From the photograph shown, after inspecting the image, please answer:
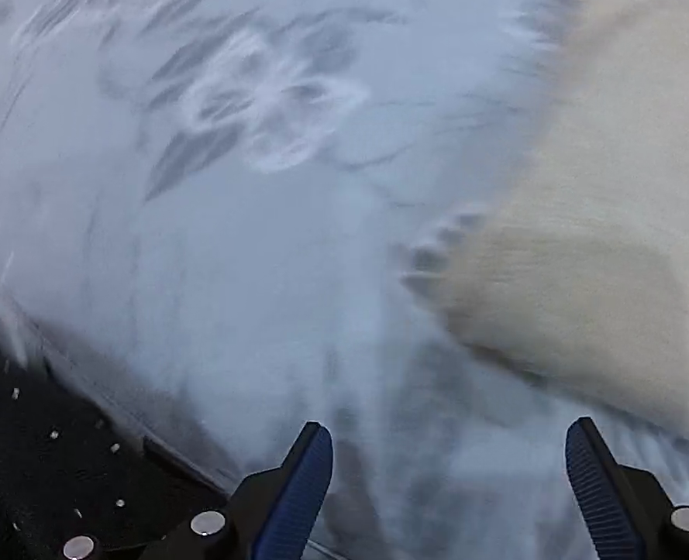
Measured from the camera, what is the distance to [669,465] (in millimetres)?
133

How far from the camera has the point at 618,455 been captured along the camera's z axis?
0.442ft

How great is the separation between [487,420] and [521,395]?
15mm

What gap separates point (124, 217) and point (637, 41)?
25.1 cm

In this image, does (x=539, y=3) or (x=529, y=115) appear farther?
(x=539, y=3)

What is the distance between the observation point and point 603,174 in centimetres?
15.6

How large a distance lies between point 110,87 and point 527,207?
18.2cm

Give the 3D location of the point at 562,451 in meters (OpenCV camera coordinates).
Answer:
(0.069, 0.056, 0.136)

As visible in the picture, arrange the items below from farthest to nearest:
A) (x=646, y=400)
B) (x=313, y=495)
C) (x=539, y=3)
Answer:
(x=539, y=3) → (x=646, y=400) → (x=313, y=495)

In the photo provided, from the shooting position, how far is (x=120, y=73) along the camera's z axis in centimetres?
18.6

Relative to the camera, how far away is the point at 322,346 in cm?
14.8

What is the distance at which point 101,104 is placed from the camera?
0.18 metres

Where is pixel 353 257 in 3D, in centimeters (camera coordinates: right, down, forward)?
(0.3, -0.7, 15.8)

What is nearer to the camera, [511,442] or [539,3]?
[511,442]

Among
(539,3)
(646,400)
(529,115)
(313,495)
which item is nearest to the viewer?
(313,495)

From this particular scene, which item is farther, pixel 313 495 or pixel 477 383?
pixel 477 383

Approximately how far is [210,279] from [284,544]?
9.4 centimetres

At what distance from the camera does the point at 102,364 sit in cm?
14.9

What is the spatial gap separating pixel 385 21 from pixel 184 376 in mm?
172

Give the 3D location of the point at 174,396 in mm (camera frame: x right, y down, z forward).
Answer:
(-57, 36, 146)

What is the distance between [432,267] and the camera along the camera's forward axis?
0.515 feet

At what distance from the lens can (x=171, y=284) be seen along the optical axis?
154mm

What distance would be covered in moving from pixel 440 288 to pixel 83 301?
126 millimetres
